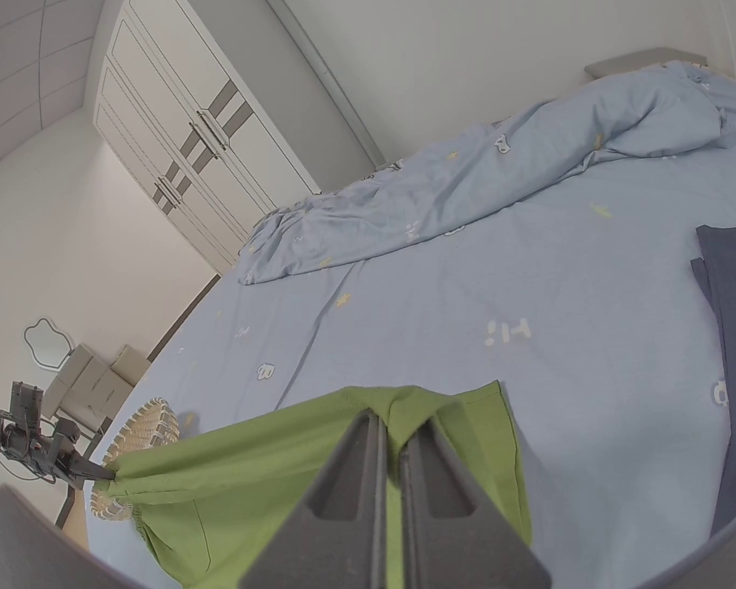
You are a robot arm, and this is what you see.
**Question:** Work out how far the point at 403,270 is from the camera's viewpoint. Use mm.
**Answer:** approx. 475 millimetres

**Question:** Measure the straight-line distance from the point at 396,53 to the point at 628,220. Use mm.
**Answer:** approx. 1330 millimetres

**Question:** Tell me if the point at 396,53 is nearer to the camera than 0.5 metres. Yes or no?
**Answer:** no

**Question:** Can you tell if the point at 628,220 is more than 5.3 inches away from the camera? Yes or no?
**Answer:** yes

